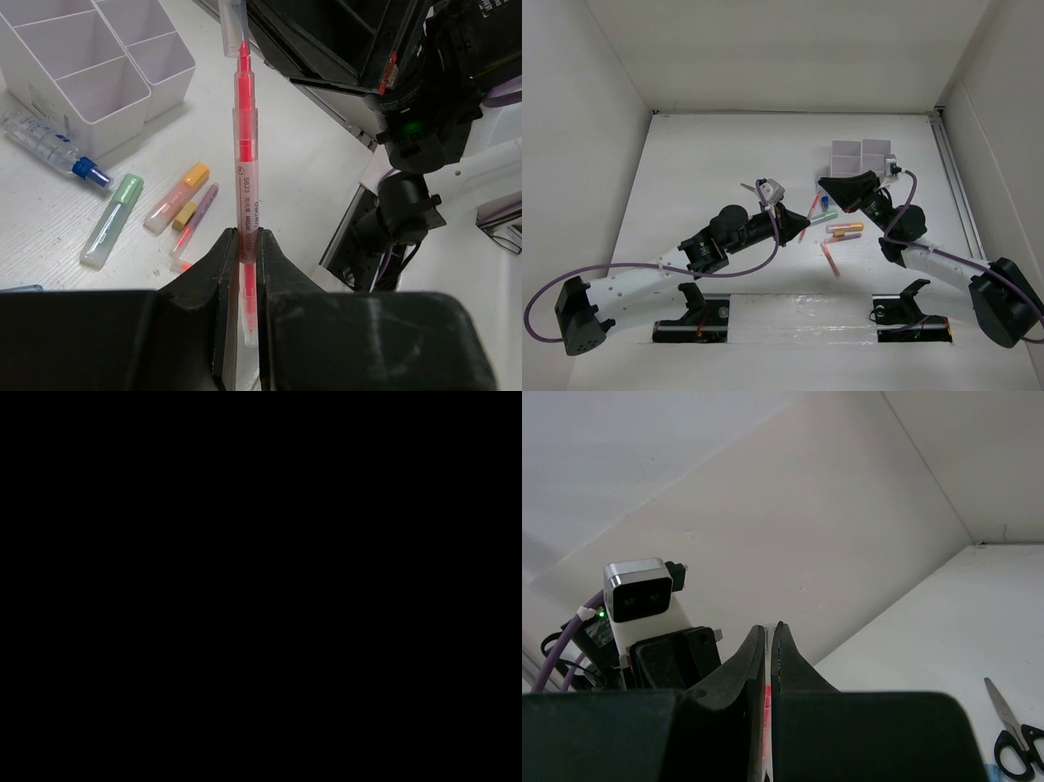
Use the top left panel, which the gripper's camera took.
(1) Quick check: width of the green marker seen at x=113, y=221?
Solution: 0.9 inches
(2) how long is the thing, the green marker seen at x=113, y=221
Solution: 4.6 inches
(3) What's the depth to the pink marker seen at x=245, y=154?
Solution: 5.0 inches
